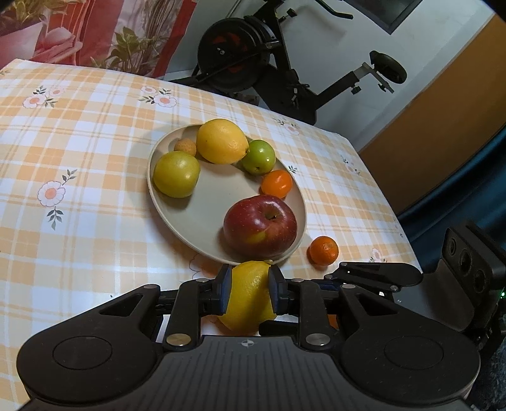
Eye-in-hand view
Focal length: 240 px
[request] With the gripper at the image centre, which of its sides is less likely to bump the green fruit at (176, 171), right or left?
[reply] right
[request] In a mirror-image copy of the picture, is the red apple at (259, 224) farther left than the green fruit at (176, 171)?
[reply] yes
